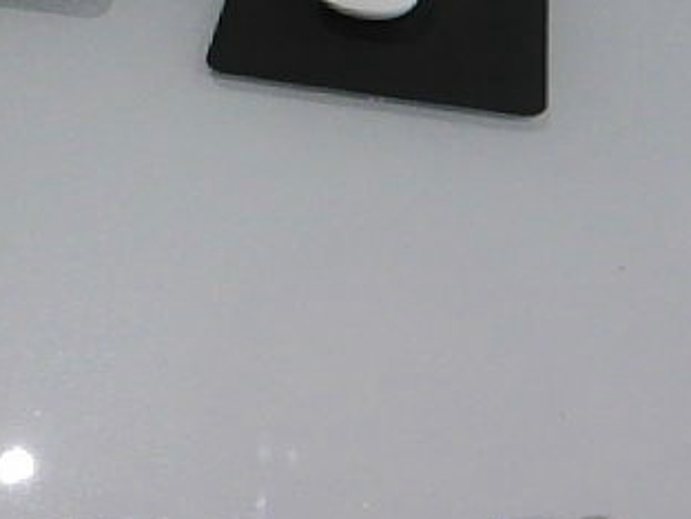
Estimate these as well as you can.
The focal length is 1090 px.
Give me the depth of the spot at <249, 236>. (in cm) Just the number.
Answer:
45.2
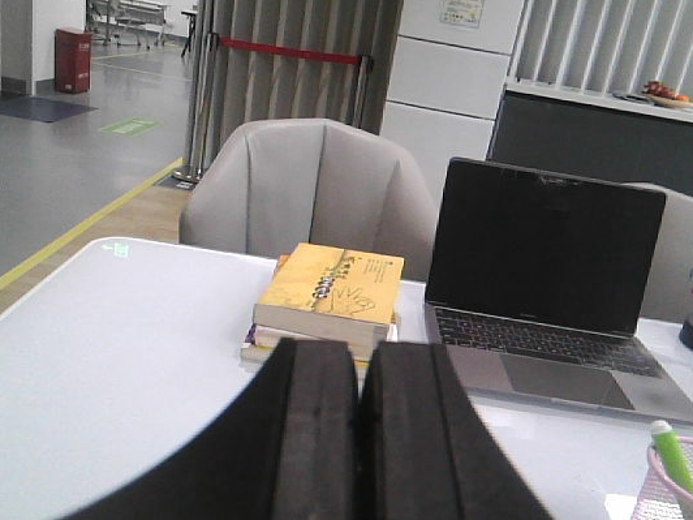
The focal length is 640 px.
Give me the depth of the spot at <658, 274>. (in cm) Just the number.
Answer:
115.9
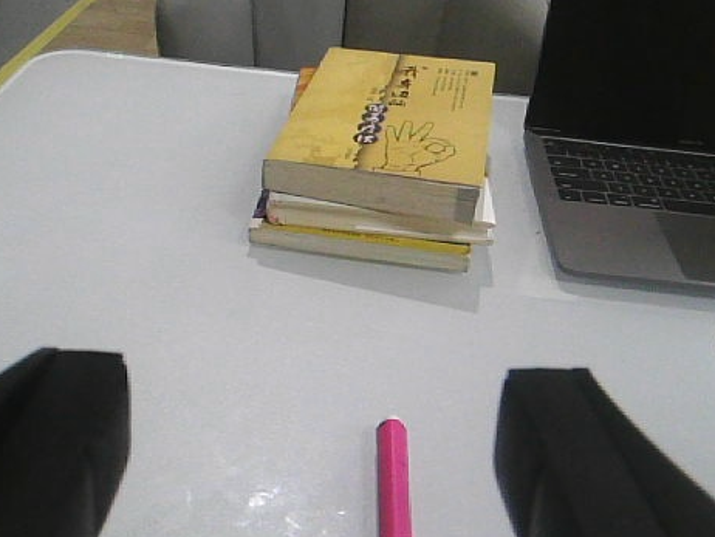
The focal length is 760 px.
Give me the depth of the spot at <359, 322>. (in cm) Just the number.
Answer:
47.5
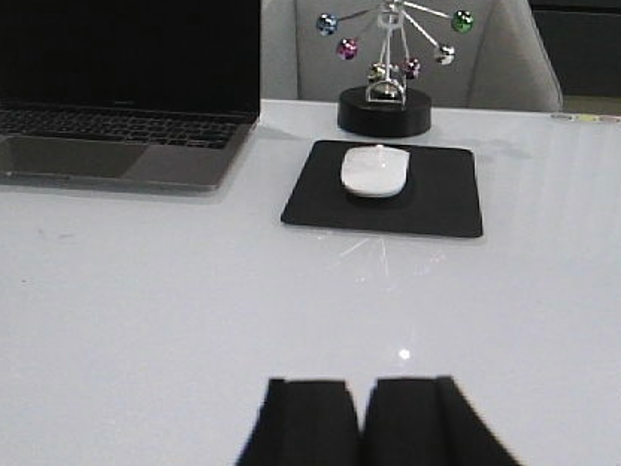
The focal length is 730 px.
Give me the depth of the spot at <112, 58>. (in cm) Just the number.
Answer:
81.9
